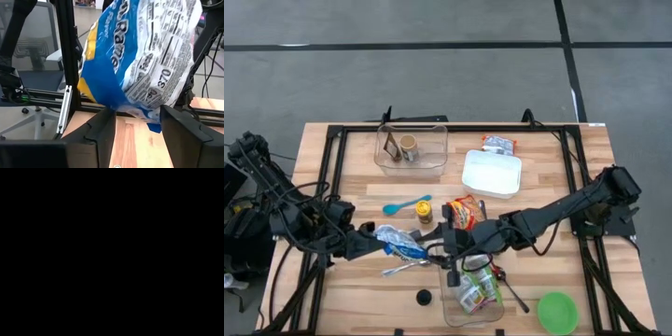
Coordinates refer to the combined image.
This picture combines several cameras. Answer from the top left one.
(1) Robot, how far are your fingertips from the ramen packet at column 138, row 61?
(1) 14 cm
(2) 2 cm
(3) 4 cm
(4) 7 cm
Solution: (3)
